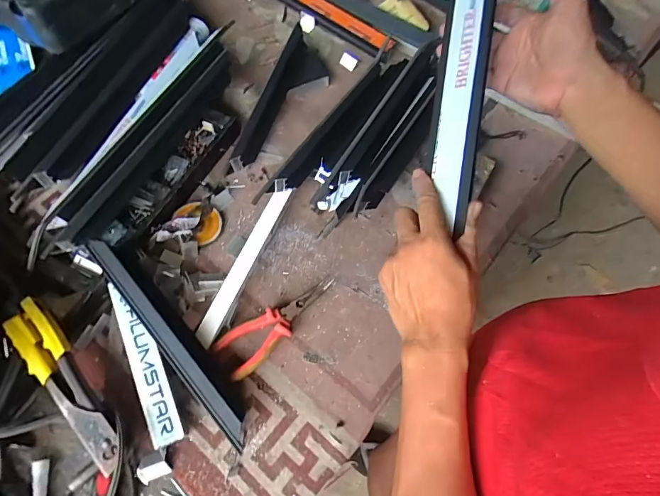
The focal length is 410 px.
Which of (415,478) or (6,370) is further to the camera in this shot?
(6,370)

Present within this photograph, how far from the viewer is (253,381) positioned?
58.0 centimetres

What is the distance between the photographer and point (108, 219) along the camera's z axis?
64.5 centimetres

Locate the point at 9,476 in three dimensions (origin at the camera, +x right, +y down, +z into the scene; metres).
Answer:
(-0.404, 0.288, 0.514)

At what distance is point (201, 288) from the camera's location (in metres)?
0.620

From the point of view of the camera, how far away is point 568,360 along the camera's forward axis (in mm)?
259

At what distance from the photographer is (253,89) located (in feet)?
2.519

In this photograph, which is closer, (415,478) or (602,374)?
(602,374)

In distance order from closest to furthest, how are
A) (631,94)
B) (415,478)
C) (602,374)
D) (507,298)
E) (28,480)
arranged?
(602,374)
(415,478)
(631,94)
(28,480)
(507,298)

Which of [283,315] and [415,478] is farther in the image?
[283,315]

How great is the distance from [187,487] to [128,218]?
408 millimetres

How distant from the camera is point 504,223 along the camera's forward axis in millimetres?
709

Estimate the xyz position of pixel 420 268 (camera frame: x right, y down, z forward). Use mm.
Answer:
(78, 18, 353)

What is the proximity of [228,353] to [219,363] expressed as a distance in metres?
0.018

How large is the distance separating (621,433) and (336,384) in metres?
0.435

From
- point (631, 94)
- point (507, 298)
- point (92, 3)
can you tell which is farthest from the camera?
point (507, 298)

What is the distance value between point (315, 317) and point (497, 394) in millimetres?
343

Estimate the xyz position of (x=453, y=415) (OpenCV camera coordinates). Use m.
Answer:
(0.096, 0.130, 0.316)

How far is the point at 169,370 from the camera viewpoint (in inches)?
22.00

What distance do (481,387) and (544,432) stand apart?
11.9 centimetres

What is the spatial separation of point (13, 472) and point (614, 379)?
66.6 centimetres

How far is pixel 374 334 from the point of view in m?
0.609

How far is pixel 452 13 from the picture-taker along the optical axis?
0.431 meters
